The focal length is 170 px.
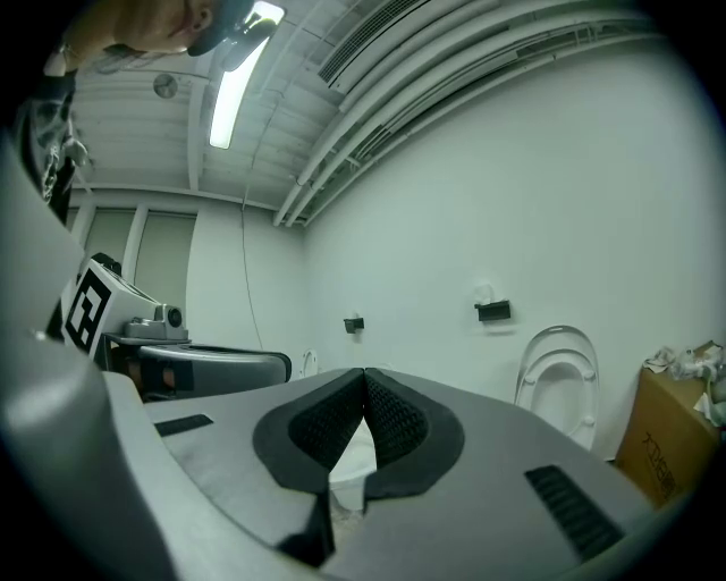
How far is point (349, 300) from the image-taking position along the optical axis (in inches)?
67.14

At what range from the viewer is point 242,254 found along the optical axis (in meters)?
1.959

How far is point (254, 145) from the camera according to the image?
1326mm

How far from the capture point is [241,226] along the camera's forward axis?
1993 mm

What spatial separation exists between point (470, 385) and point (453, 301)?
536mm

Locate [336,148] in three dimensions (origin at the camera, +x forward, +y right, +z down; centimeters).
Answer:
(131.8, -25.1, -128.8)

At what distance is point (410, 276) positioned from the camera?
47.73 inches

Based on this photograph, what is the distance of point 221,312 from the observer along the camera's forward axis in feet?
5.570

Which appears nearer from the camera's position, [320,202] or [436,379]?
[436,379]

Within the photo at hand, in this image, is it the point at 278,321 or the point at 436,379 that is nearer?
the point at 436,379

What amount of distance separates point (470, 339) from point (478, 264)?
44.1 centimetres

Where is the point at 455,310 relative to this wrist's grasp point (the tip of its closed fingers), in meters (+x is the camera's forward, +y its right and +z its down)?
(0.866, 0.570, 0.087)

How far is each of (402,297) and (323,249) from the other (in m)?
1.281

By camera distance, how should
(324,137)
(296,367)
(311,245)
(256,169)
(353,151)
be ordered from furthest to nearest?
(311,245), (296,367), (256,169), (353,151), (324,137)

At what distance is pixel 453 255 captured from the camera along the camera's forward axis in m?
0.986

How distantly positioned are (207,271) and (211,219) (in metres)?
0.728

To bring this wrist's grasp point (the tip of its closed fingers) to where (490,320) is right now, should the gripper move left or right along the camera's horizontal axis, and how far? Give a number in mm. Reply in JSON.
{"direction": "right", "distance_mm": 710}

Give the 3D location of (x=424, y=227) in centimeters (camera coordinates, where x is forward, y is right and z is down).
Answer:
(112.6, 42.9, -42.0)

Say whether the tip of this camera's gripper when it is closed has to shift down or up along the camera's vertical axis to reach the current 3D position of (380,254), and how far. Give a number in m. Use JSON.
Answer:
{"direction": "up", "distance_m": 0.330}

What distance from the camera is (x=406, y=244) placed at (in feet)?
4.050

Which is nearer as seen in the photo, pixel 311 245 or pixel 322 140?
pixel 322 140

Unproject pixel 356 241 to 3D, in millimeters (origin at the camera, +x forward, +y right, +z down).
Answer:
(1649, -67, -457)

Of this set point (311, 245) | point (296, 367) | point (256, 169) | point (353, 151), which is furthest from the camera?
point (311, 245)

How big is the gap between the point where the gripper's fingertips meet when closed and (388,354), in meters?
1.346

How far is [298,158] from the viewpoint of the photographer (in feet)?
5.347

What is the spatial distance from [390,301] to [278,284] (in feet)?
5.300

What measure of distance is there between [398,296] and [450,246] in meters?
0.519
